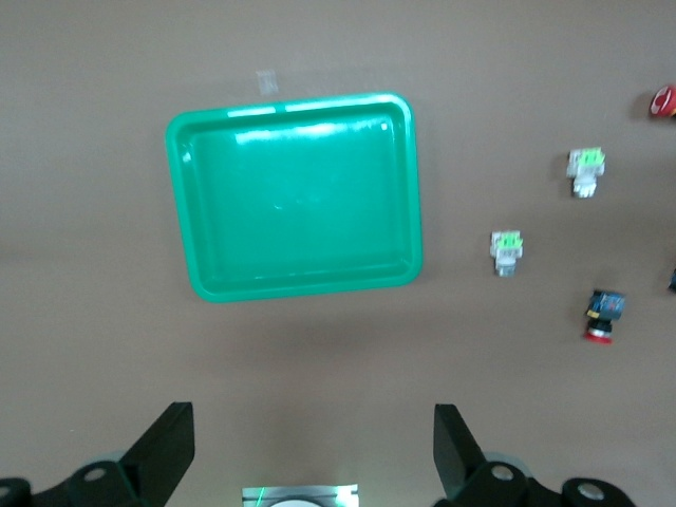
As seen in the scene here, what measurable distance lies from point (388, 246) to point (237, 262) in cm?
22.4

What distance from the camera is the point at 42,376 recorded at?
65.7cm

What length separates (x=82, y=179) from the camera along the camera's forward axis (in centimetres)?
58.2

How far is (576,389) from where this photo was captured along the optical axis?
0.664 meters

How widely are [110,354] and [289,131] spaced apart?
0.451m

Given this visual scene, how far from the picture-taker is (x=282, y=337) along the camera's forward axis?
641mm

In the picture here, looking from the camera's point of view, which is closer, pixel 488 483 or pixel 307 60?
pixel 488 483

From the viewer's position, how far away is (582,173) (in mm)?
560

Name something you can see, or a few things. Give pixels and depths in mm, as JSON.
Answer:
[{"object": "green tray", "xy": [301, 195], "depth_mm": 583}]

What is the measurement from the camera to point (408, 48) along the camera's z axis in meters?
0.541

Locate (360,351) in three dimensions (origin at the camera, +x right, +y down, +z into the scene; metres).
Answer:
(0.031, 0.147, 0.646)

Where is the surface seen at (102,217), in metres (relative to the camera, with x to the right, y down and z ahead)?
(-0.349, -0.060, 0.595)

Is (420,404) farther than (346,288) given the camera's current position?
Yes

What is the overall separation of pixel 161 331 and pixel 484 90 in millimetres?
593

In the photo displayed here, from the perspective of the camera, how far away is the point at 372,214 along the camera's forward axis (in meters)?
0.589

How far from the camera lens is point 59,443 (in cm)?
68.7

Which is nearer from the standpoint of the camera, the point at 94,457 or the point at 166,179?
the point at 166,179

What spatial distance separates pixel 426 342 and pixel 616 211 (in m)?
0.340
